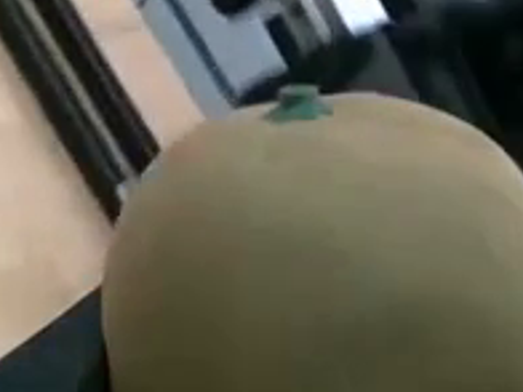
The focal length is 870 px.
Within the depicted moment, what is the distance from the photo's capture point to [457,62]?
28.9cm

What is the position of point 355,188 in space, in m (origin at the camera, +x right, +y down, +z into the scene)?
(0.008, -0.001, 0.075)

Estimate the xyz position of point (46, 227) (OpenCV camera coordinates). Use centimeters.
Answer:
(-14.2, 2.1, 57.1)

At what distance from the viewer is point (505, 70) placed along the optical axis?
10.93 inches

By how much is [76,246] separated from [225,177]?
520mm

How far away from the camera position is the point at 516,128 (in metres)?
0.29

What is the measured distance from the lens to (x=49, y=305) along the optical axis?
0.54m

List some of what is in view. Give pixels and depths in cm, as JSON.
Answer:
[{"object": "brown-green oval fruit", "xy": [345, 336], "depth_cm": 7.2}]

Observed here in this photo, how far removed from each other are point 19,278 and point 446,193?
0.49 meters

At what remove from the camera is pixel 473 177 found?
7.8cm

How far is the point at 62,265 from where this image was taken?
567 mm

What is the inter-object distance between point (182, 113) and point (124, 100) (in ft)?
0.30

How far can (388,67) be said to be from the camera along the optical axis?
267 mm

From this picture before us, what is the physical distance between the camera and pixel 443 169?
0.08 m
